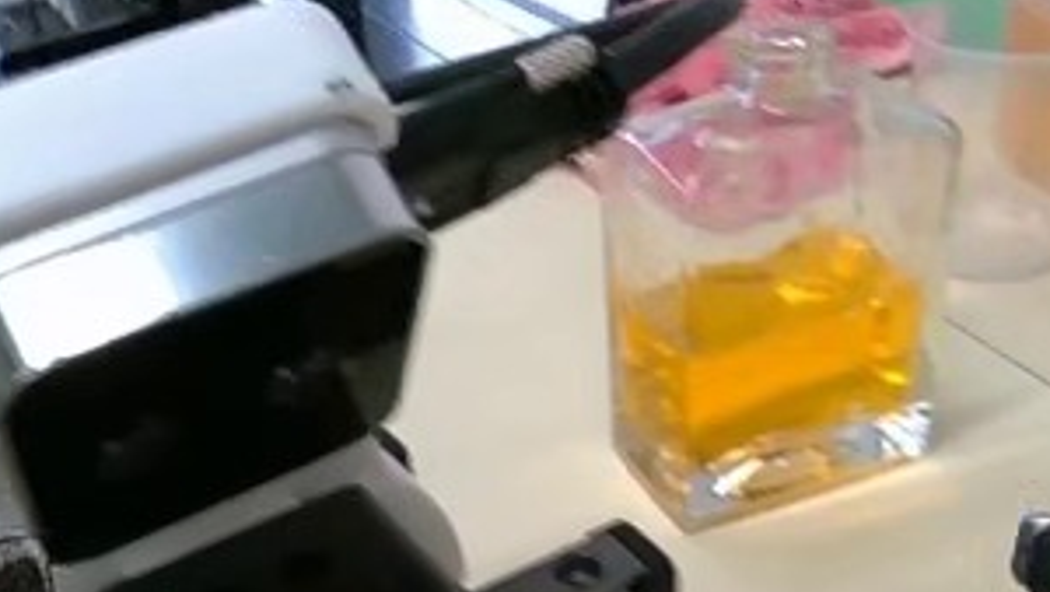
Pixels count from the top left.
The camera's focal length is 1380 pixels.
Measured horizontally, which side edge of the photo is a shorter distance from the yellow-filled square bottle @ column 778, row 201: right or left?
right
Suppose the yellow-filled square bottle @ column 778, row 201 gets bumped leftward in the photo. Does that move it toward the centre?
yes
